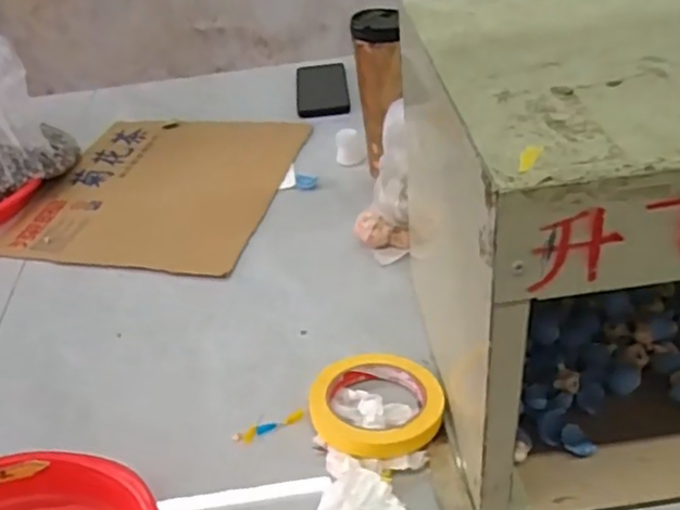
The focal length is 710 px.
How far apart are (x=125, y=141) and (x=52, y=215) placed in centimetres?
17.7

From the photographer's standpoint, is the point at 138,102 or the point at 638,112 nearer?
the point at 638,112

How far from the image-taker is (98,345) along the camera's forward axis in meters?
0.676

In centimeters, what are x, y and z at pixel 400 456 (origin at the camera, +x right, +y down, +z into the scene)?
(4.6, 15.3, 53.4)

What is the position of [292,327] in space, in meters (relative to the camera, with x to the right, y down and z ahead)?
(-0.045, 0.069, 0.673)

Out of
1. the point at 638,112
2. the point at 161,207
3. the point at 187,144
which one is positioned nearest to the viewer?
the point at 638,112

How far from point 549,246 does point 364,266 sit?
393 millimetres

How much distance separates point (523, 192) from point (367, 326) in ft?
1.171

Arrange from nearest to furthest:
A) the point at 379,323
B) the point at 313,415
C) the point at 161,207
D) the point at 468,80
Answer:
1. the point at 468,80
2. the point at 313,415
3. the point at 379,323
4. the point at 161,207

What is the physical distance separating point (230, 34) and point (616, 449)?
1939mm

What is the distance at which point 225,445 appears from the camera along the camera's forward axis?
0.569 m

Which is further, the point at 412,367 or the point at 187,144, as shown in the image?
the point at 187,144

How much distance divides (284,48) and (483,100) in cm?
189.2

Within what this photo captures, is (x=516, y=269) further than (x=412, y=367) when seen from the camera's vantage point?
No

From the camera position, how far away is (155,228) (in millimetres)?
827

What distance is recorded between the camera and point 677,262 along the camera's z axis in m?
0.363

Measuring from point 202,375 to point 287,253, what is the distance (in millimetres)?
185

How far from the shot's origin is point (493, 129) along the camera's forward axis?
37.4 cm

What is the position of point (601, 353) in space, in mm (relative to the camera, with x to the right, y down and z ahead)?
(214, 80, 577)

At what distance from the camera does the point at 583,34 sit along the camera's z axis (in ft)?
1.516

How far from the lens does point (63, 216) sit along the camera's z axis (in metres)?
0.862

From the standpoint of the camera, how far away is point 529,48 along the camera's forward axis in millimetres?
450

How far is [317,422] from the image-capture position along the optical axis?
0.555 m
